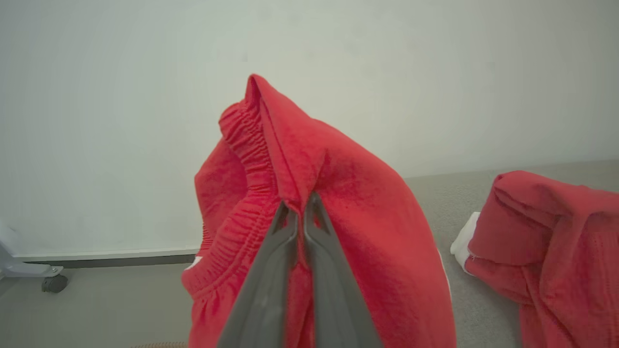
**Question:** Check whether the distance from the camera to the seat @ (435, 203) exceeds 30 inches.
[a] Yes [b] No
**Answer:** [b] No

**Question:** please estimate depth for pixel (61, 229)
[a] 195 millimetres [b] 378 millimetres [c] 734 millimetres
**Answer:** [c] 734 millimetres

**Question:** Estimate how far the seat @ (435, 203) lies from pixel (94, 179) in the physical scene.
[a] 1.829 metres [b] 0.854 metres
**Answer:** [b] 0.854 metres

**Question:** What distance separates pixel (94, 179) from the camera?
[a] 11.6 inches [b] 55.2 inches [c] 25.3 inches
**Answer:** [c] 25.3 inches

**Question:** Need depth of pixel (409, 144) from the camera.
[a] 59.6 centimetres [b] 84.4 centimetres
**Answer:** [a] 59.6 centimetres

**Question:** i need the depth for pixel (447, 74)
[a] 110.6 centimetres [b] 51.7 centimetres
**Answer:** [b] 51.7 centimetres

